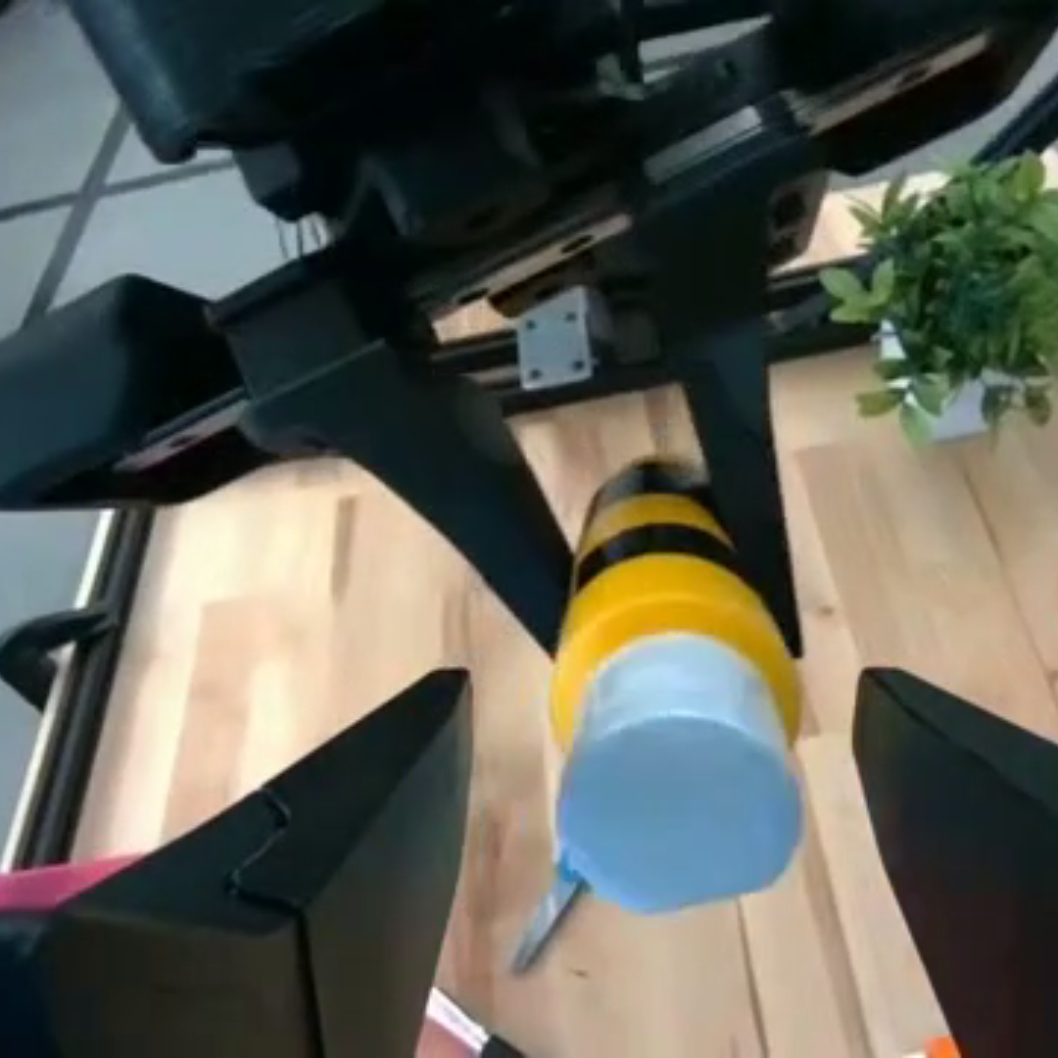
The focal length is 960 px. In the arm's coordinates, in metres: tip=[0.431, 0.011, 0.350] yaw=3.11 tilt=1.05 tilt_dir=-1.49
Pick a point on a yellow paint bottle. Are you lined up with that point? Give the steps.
Yellow paint bottle: pixel (674, 671)
Spot straight below the gripper: (669, 704)
Gap right in the image ≈ 0.001 m
Gap up in the image ≈ 0.004 m
Image right, in the arm's axes = (cos(yaw), sin(yaw)) = (cos(3.11), sin(3.11)) = (-1.000, 0.032)
Image up, in the arm's axes = (-sin(yaw), cos(yaw)) = (-0.032, -1.000)
Move = gap right × image right + gap up × image up = 0.001 × (-1.000, 0.032) + 0.004 × (-0.032, -1.000) = (-0.001, -0.004) m
New position = tip + move = (0.431, 0.011) + (-0.001, -0.004) = (0.430, 0.007) m
Distance to move = √((-0.001)² + (-0.004)²) = 0.004 m
Lined up (within 0.02 m)? 0.004 < 0.02, so yes
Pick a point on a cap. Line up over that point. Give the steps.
Cap: pixel (680, 794)
Spot straight below the gripper: (669, 704)
Gap right in the image ≈ 0.001 m
Gap up in the image ≈ -0.010 m
Image right, in the arm's axes = (cos(yaw), sin(yaw)) = (cos(3.11), sin(3.11)) = (-1.000, 0.032)
Image up, in the arm's axes = (-sin(yaw), cos(yaw)) = (-0.032, -1.000)
Move = gap right × image right + gap up × image up = 0.001 × (-1.000, 0.032) + (-0.010) × (-0.032, -1.000) = (-0.001, 0.010) m
New position = tip + move = (0.431, 0.011) + (-0.001, 0.010) = (0.430, 0.021) m
Distance to move = √((-0.001)² + 0.010²) = 0.010 m
Lined up to begin with (within 0.02 m)? 0.010 < 0.02, so yes
